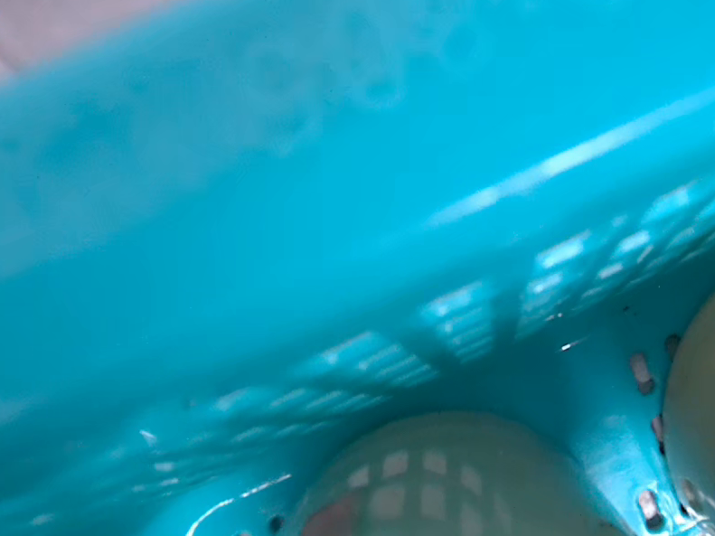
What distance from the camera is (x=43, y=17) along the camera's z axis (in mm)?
145

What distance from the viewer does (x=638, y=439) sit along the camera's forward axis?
0.412 feet

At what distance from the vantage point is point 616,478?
127 millimetres

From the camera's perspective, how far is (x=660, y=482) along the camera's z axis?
0.125 metres

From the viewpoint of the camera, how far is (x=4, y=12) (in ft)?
0.478

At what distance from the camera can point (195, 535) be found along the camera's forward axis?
138mm

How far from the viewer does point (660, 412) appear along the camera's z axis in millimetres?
124

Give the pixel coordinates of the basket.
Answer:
(285, 126)

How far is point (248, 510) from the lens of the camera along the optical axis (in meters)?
0.137

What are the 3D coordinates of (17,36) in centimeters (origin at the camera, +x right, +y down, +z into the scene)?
(-6.4, -4.1, 14.6)

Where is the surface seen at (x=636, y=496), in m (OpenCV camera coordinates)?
(0.064, 0.050, 0.126)
